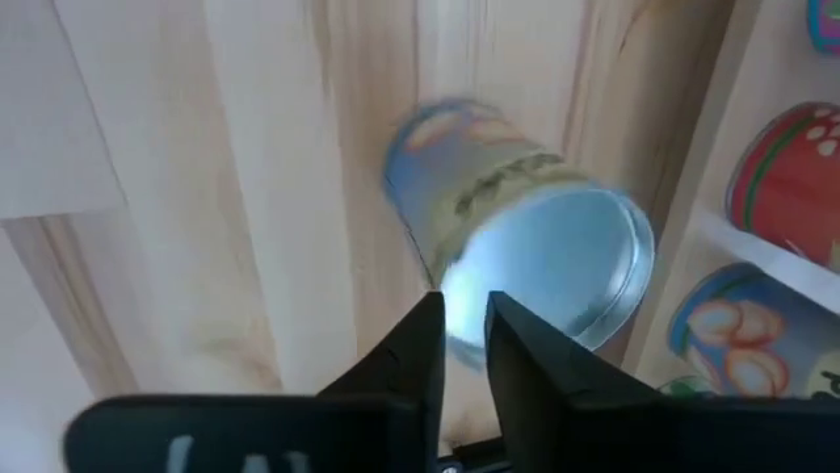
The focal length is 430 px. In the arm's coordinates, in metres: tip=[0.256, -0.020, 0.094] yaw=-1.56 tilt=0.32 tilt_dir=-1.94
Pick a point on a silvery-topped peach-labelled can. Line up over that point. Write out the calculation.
Silvery-topped peach-labelled can: pixel (754, 335)
Going straight down, the gripper lands at: (417, 241)
Offset right in the picture: about 0.153 m
Offset up in the picture: about -0.061 m
Picture right, in the arm's axes = (cos(yaw), sin(yaw)) = (cos(-1.56), sin(-1.56)) = (0.011, -1.000)
Picture up, in the arm's axes = (-sin(yaw), cos(yaw)) = (1.000, 0.011)
Move = offset right * picture right + offset up * picture up = 0.153 * (0.011, -1.000) + (-0.061) * (1.000, 0.011) = (-0.059, -0.154) m
Target = tip + move = (0.256, -0.020) + (-0.059, -0.154) = (0.197, -0.174) m
Length of the move = sqrt((-0.059)^2 + (-0.154)^2) = 0.165 m
Lined up before the move (within 0.02 m)? 0.165 >= 0.02, so no
